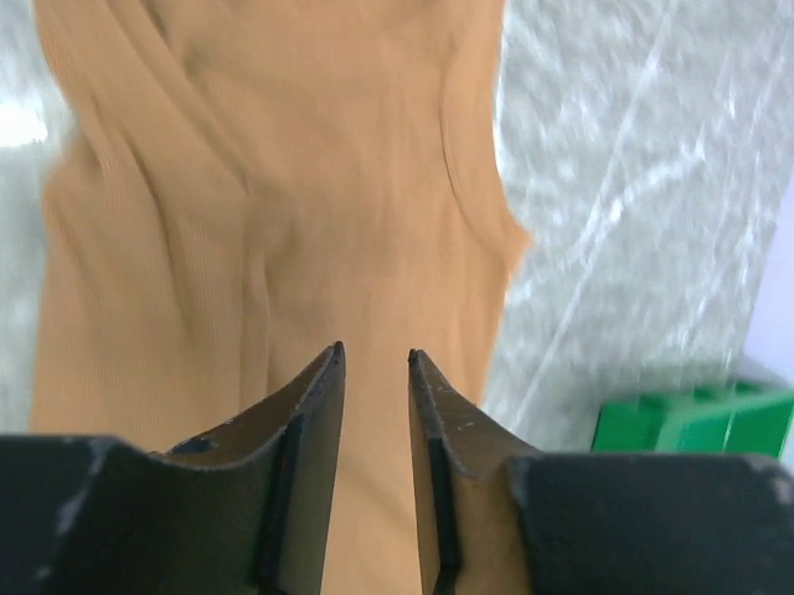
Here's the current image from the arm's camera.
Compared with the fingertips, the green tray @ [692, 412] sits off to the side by 27.0 cm right.
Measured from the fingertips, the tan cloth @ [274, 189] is 12.4 cm away.
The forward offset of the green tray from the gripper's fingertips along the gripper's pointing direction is 11.9 cm.
